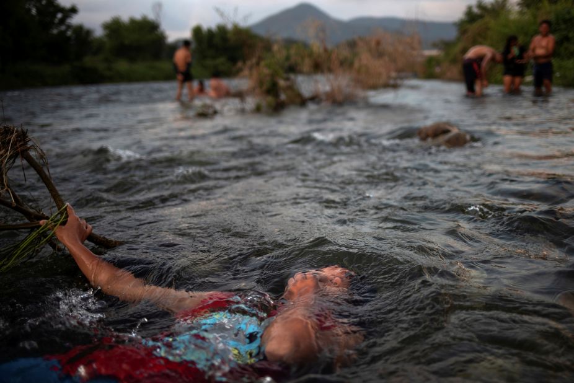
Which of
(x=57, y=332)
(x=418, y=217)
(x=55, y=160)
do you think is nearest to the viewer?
(x=57, y=332)

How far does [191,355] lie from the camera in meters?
1.95

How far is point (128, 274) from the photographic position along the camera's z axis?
2838mm

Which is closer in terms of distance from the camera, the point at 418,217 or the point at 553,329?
the point at 553,329

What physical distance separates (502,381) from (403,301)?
0.73m

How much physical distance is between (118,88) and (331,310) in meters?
29.5

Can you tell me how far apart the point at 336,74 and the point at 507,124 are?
20.0ft

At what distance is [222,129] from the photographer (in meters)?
9.54

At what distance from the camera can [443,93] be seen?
16438 millimetres

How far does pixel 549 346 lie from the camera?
192 cm

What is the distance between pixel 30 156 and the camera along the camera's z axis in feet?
9.27

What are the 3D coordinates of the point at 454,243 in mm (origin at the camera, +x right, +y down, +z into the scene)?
(1225, 380, 3102)

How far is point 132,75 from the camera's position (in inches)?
1515

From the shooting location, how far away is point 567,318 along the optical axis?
2111 mm

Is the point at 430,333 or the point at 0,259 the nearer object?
the point at 430,333

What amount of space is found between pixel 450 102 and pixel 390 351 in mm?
12288

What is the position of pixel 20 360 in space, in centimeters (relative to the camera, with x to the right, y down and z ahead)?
(-126, 80, 200)

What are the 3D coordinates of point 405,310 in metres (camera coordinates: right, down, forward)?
(0.65, 0.65, 2.31)

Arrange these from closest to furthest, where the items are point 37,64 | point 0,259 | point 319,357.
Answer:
1. point 319,357
2. point 0,259
3. point 37,64

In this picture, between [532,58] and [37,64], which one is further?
[37,64]

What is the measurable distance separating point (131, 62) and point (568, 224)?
5095 cm

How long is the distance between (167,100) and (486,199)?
649 inches

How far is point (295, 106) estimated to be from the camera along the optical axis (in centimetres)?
1364
